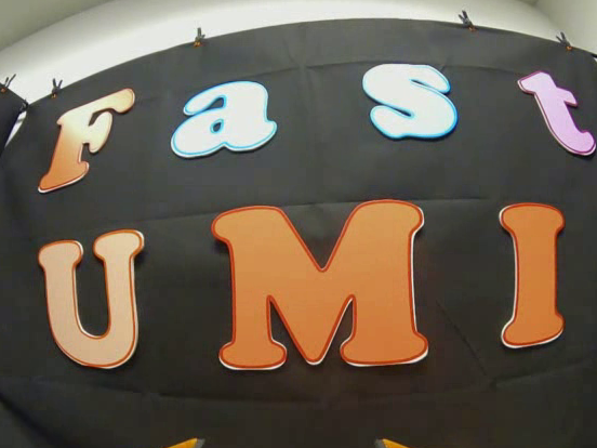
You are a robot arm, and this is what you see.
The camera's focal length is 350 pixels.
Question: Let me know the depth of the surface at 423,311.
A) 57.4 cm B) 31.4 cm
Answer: A

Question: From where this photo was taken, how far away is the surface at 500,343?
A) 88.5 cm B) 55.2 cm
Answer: B

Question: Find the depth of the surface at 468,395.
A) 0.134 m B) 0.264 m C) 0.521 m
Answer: C

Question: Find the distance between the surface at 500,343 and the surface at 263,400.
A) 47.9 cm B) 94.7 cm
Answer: A

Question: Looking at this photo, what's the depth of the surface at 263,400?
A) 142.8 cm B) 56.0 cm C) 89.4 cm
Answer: B

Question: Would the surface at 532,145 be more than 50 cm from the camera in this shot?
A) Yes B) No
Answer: A

